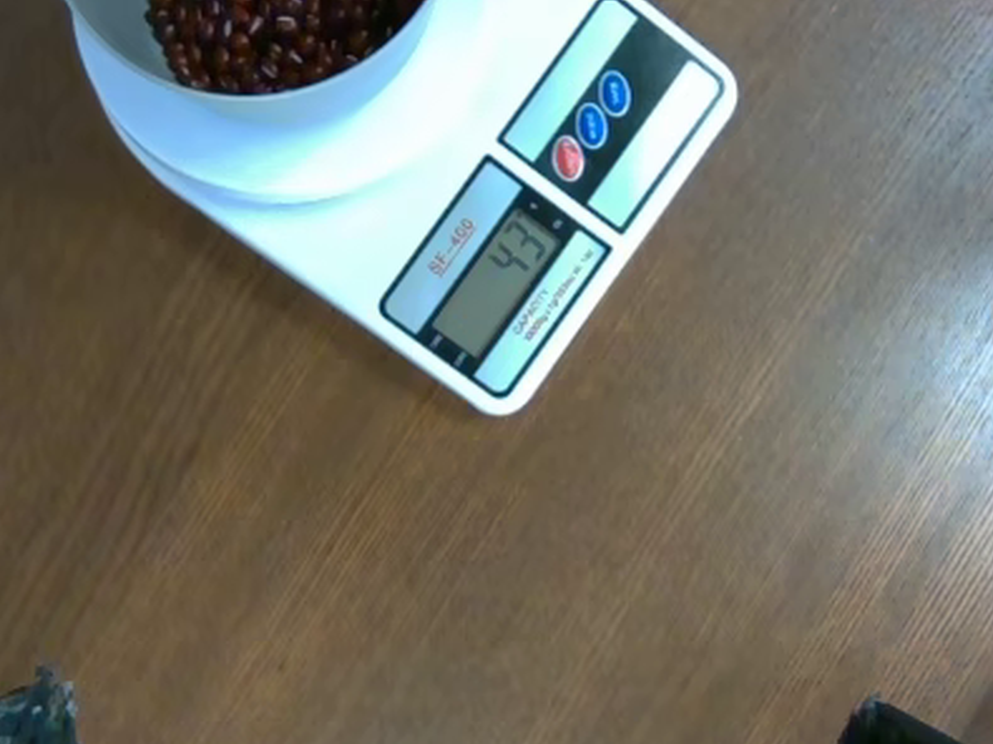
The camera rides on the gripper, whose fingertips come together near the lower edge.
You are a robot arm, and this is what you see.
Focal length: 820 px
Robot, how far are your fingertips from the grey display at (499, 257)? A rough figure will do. The gap between the jaw tips and the grey display at (499, 257) is about 22 centimeters.
